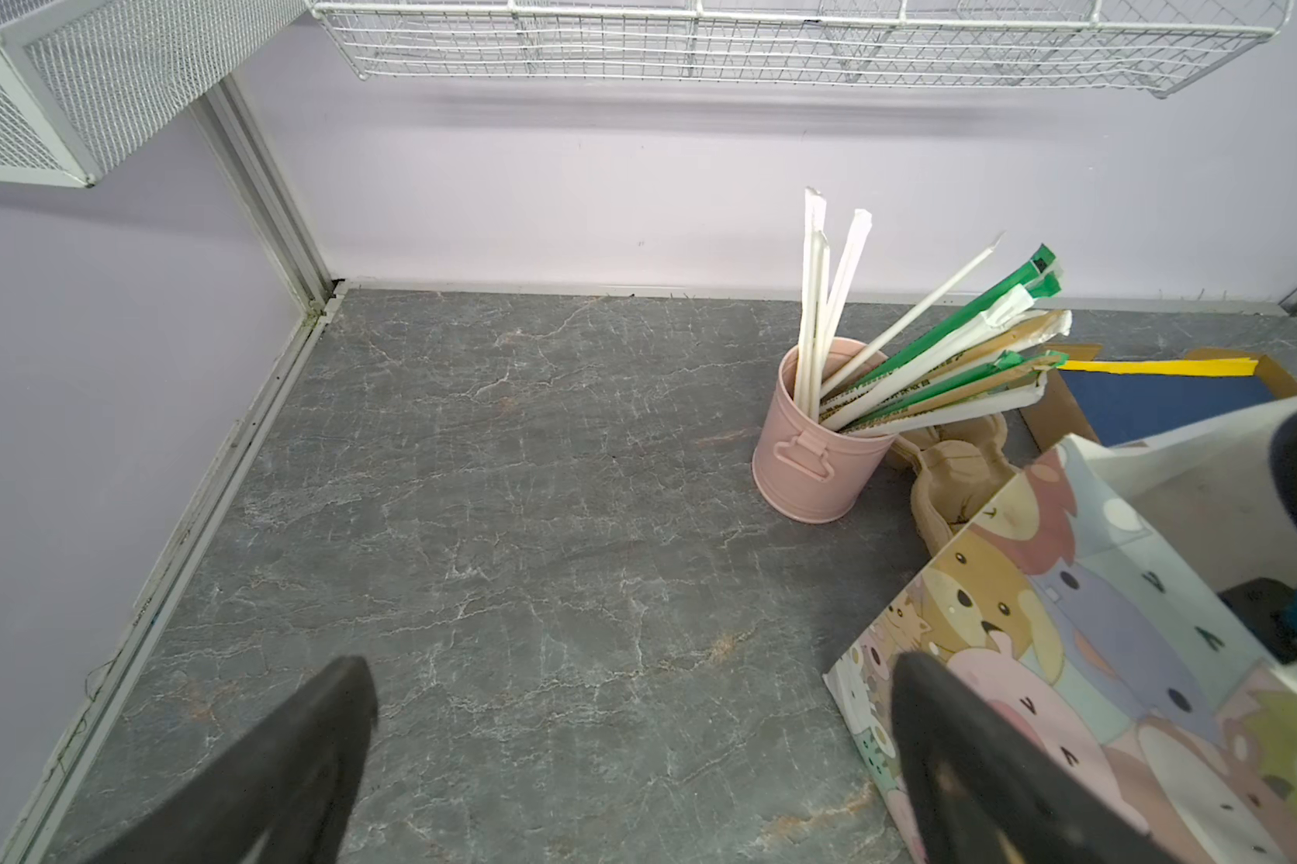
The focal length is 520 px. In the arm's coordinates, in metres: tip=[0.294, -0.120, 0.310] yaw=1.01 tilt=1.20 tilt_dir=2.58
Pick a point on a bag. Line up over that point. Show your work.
Bag: pixel (1069, 609)
Going straight down, the gripper lands at: (605, 836)
Error right in the picture ≈ 0.154 m
Error up in the picture ≈ 0.041 m
Picture right, in the arm's axes = (cos(yaw), sin(yaw)) = (cos(1.01), sin(1.01)) = (0.532, 0.847)
Picture up, in the arm's axes = (-sin(yaw), cos(yaw)) = (-0.847, 0.532)
Move = error right · picture right + error up · picture up = 0.154 · (0.532, 0.847) + 0.041 · (-0.847, 0.532) = (0.047, 0.152) m
Goal = tip + move = (0.294, -0.120) + (0.047, 0.152) = (0.341, 0.032) m
Distance to move = √(0.047² + 0.152²) = 0.159 m
Lined up before moving (within 0.02 m)? 0.159 ≥ 0.02, so no
